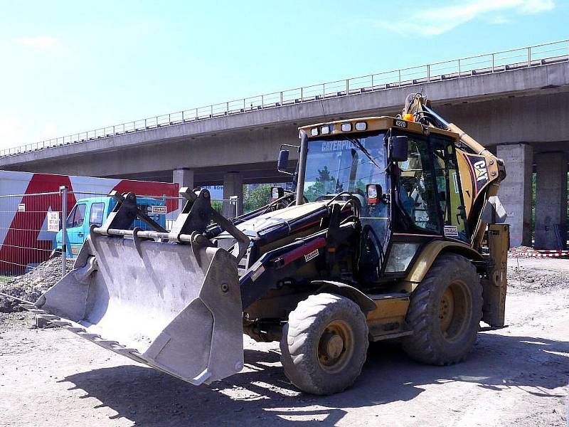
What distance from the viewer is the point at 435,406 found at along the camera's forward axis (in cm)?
557

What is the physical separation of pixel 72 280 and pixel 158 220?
8574 millimetres

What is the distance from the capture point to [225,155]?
112ft

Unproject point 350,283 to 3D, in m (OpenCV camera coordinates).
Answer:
(0.77, 0.82, 6.82)

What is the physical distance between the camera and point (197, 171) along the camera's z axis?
41.3 meters

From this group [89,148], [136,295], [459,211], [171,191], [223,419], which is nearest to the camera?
[223,419]

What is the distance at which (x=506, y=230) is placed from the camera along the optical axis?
848 centimetres

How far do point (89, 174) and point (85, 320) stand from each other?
40.8m

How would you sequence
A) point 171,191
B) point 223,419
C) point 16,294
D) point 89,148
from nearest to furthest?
point 223,419 → point 16,294 → point 171,191 → point 89,148

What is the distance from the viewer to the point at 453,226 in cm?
789

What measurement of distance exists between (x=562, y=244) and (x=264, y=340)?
27.6 m

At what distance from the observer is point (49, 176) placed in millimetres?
17672

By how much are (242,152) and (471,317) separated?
87.1 feet

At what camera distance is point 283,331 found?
573 centimetres

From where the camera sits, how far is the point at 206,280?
5113 mm

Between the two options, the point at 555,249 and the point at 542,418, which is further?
the point at 555,249

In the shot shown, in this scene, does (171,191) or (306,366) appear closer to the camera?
(306,366)

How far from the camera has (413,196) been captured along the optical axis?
7.26m

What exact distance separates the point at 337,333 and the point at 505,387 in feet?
6.46

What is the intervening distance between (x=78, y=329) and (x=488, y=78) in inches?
818

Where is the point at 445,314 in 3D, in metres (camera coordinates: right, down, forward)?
(2.09, 1.31, 7.53)

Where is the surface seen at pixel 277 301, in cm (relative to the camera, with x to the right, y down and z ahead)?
(-7, 96, 635)

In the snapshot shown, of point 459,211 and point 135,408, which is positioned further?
point 459,211
